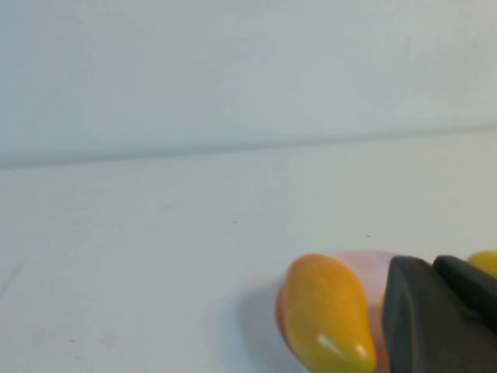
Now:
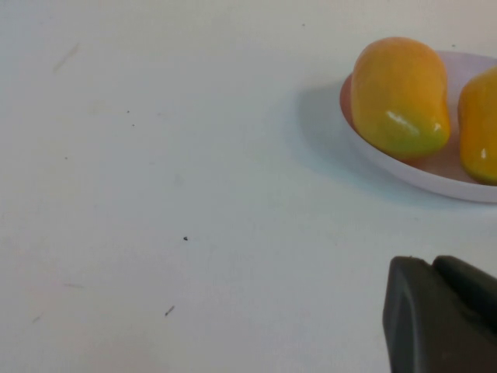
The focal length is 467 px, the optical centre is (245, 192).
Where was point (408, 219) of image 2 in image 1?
out of view
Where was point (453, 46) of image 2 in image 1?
[368, 238]
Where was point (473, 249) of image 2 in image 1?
out of view
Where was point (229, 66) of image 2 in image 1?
[170, 278]
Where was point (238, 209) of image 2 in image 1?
out of view
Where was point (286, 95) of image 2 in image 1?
[225, 306]
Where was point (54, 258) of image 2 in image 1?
out of view
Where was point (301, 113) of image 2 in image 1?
[241, 327]
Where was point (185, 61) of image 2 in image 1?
[128, 276]
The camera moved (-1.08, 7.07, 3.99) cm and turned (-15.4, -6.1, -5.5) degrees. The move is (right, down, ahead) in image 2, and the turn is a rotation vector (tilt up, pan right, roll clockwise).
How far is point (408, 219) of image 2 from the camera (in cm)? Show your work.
Match in image 1: out of view, so can't triangulate
Depth ≈ 29.6 cm
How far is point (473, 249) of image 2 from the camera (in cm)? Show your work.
Match in image 1: out of view, so can't triangulate
Depth ≈ 27.7 cm
